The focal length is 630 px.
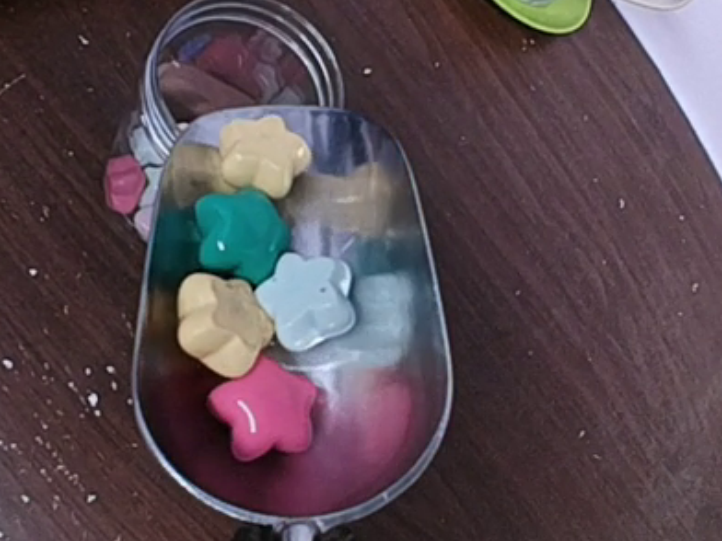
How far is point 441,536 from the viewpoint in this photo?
0.32 m

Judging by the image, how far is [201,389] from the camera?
0.12 m

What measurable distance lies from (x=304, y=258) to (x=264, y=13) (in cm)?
9.6

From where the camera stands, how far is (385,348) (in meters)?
0.13

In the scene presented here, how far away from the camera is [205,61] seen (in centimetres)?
19.0

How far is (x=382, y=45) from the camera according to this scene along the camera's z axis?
0.36 meters

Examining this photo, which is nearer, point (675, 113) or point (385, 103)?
point (385, 103)

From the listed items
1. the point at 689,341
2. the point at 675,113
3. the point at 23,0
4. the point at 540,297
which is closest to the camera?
the point at 23,0

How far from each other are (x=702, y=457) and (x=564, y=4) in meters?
0.38

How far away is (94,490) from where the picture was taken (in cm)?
24.4

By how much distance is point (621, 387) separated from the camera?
16.27 inches

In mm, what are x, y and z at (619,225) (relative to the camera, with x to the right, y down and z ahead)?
(193, -30, 439)

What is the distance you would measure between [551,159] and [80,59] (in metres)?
0.30

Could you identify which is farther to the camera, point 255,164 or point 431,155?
point 431,155

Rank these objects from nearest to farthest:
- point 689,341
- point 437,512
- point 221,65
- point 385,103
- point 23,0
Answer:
point 221,65, point 23,0, point 437,512, point 385,103, point 689,341

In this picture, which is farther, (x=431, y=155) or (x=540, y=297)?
(x=540, y=297)

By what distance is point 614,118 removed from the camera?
0.46 meters

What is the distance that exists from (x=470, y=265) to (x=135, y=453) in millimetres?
210

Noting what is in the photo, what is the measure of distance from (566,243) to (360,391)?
0.32 m

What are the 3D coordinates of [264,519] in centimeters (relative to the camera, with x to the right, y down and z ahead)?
(-1.5, 4.0, 9.4)

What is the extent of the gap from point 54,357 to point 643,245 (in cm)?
40.8

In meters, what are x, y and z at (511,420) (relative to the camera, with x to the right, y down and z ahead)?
(0.090, 0.089, 0.359)

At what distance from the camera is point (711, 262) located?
0.50m
